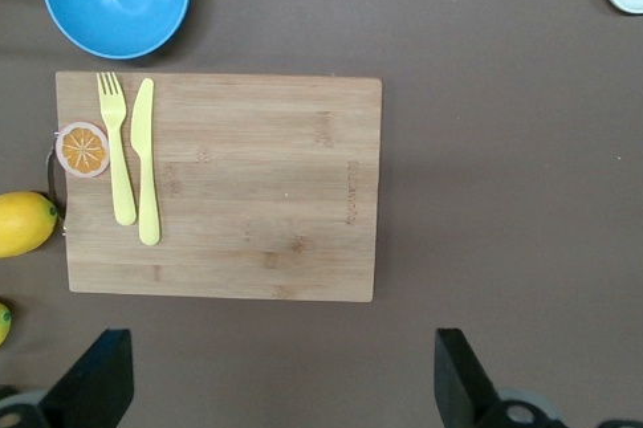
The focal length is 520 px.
**Question:** how far left or right do the fingers have to go to be in line with the cutting board at (x=267, y=159)
Reply in plain English.
**Answer:** In the left-right direction, the cutting board at (x=267, y=159) is displaced from the claw by 0.041 m left.

**Question:** What's the remaining forward stroke to the cutting board at (x=267, y=159)? Reply in plain English.
**Answer:** In the gripper's forward direction, the gap from the tips to the cutting board at (x=267, y=159) measures 0.363 m.

**Question:** For the next grasp on the orange, shift left or shift right? Reply in plain English.
**Answer:** The side of the gripper that the orange is on is the left.

**Question:** In gripper-forward terms, how far away is the orange from the tips? Reply in plain English.
**Answer:** Moving straight along its axis, the tool tip reaches the level of the orange after 0.362 m.

**Question:** How much do I need to move up or down, in my own frame, to center the gripper on the cutting board at (x=267, y=159)? Reply in plain English.
**Answer:** Viewed through the wrist-mounted camera, the cutting board at (x=267, y=159) is displaced vertically from the gripper's boresight by 0.017 m up.

